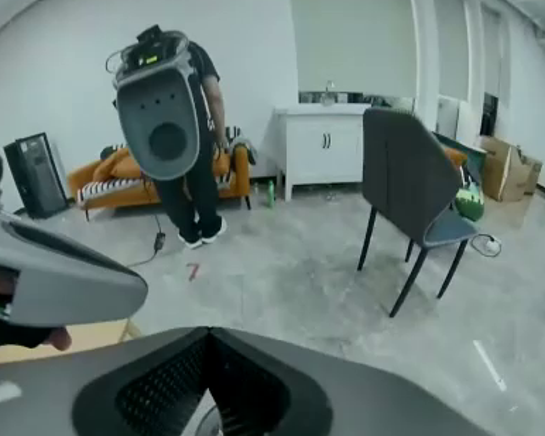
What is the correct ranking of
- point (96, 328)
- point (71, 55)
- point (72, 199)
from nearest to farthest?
point (96, 328), point (71, 55), point (72, 199)

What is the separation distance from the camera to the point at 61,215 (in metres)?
1.749

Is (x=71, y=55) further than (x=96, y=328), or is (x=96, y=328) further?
(x=71, y=55)

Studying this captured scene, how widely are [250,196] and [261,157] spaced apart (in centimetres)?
47.5

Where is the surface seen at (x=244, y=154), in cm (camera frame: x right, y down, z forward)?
(-19.1, -47.2, 154.9)

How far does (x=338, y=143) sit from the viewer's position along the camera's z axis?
1796 millimetres

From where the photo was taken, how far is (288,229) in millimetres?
1551

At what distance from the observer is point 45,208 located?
1661 millimetres

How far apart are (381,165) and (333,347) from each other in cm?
71.0

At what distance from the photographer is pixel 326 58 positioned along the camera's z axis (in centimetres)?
194.9

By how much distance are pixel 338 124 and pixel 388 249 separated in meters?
1.023

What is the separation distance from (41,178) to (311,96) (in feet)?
10.689

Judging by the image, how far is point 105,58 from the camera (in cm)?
142.1

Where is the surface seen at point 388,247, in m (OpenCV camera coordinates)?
(0.763, 0.185, 1.379)

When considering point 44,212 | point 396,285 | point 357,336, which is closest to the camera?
point 357,336

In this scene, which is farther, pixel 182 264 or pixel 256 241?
pixel 256 241

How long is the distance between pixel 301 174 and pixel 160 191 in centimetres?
120.8

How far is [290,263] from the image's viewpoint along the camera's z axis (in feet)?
4.046

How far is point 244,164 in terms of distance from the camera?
158.0cm

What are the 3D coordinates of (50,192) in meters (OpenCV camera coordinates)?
(-2.652, -0.345, 1.689)

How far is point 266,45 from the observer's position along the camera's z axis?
1721 millimetres

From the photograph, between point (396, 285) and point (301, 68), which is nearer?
point (396, 285)

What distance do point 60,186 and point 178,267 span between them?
7.352 feet
